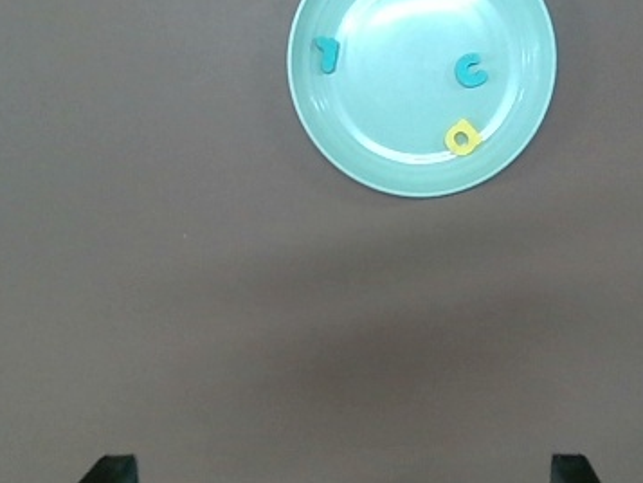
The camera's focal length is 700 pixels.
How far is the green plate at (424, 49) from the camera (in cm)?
51.6
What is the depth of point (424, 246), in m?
0.562
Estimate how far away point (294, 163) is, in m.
0.550
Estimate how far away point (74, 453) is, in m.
0.591
